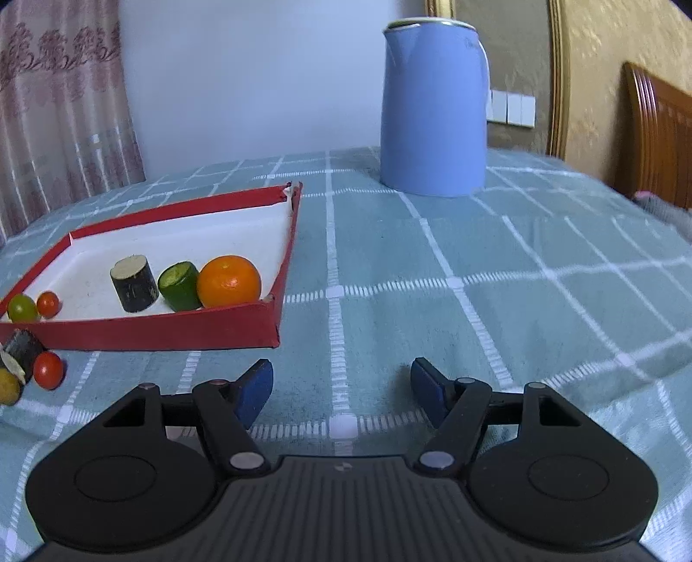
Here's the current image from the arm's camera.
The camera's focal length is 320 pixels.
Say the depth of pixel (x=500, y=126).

74.1 cm

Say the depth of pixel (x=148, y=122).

105.4 cm

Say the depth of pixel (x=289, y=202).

32.4 cm

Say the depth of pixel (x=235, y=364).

17.7 cm

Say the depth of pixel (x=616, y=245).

25.6 cm

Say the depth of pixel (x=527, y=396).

7.8 cm

